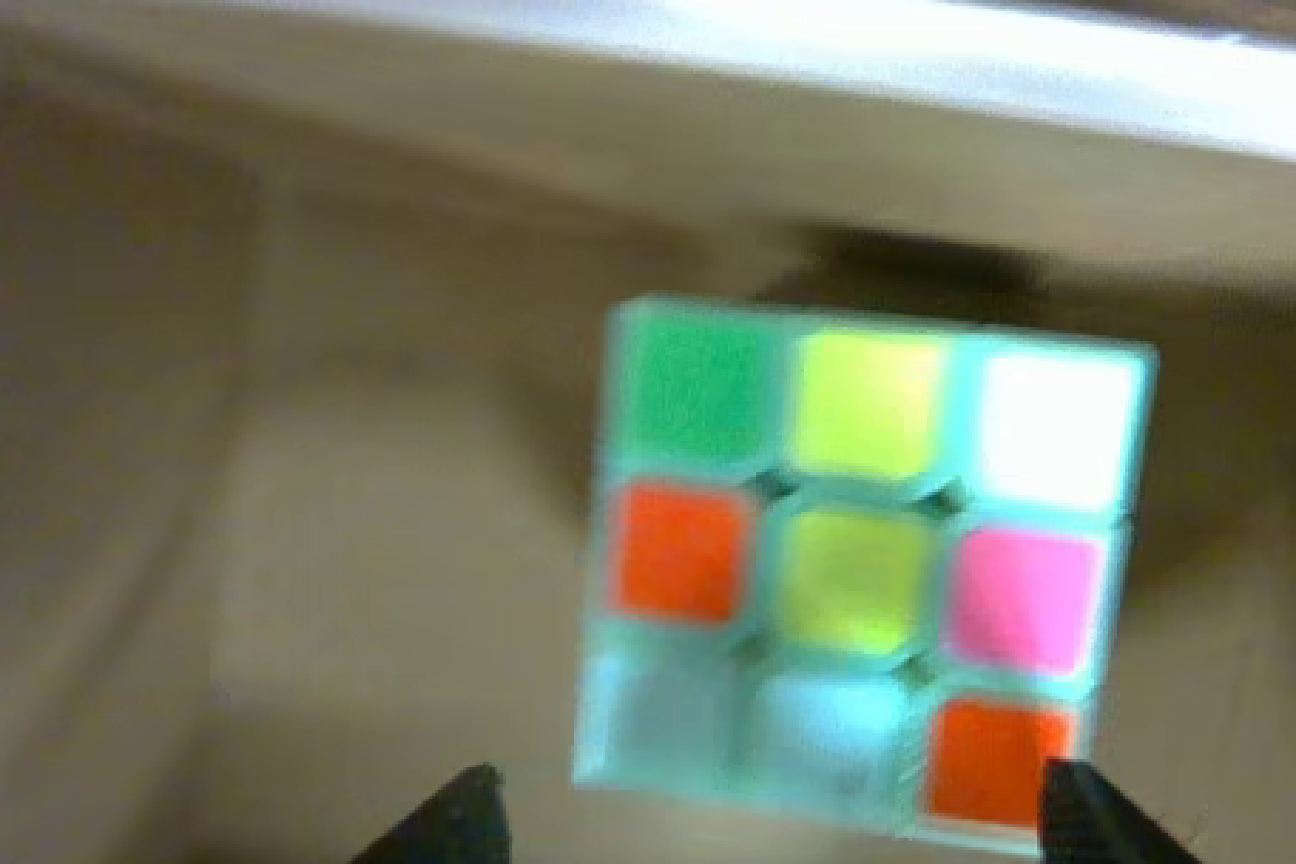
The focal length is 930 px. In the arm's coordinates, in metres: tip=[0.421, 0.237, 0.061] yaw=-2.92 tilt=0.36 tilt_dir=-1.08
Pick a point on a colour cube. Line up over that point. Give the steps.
Colour cube: pixel (865, 467)
Going straight down, the gripper lands at: (754, 783)
Gap right in the picture ~ 0.012 m
Gap up in the picture ~ 0.036 m
Picture right, in the arm's axes = (cos(yaw), sin(yaw)) = (cos(-2.92), sin(-2.92)) = (-0.976, -0.220)
Picture up, in the arm's axes = (-sin(yaw), cos(yaw)) = (0.220, -0.976)
Move = gap right * picture right + gap up * picture up = 0.012 * (-0.976, -0.220) + 0.036 * (0.220, -0.976) = (-0.004, -0.038) m
Goal = tip + move = (0.421, 0.237) + (-0.004, -0.038) = (0.417, 0.199) m
Length of the move = sqrt((-0.004)**2 + (-0.038)**2) = 0.038 m
Lined up before moving (within 0.02 m)? 0.038 >= 0.02, so no
